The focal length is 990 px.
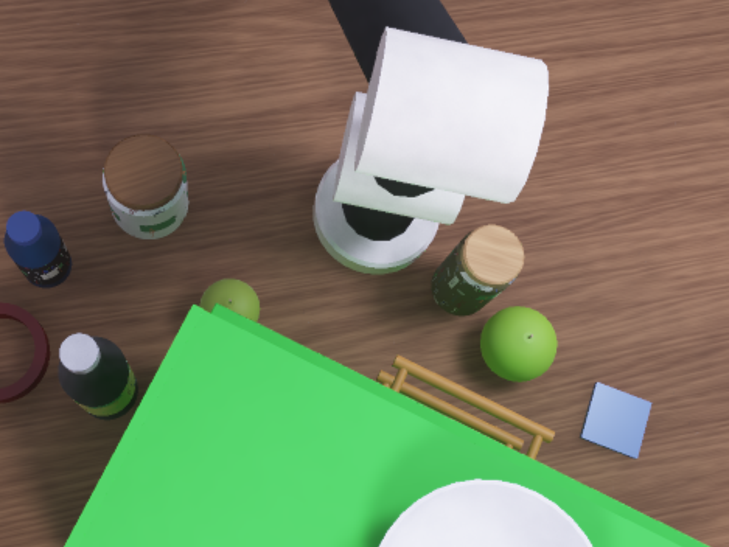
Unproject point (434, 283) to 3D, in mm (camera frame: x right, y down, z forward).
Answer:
(74, 10, 1054)

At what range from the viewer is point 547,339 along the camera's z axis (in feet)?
3.31

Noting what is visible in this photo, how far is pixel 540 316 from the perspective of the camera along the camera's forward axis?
1.02m

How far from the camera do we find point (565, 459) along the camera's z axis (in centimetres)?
105.1

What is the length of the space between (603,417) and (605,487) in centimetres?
7.1

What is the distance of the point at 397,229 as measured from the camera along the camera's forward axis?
1.01 meters

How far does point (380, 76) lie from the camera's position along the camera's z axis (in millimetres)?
645

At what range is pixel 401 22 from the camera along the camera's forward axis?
72.0 centimetres

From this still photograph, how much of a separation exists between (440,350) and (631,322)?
0.22 m

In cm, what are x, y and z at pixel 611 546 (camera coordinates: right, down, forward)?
(18.6, 20.6, 76.8)

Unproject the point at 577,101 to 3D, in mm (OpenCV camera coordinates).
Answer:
(247, -200, 1157)

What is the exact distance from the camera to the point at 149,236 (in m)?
1.03

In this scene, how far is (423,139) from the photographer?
2.143ft

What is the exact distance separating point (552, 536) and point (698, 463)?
394 millimetres

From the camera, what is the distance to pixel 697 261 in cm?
112.8
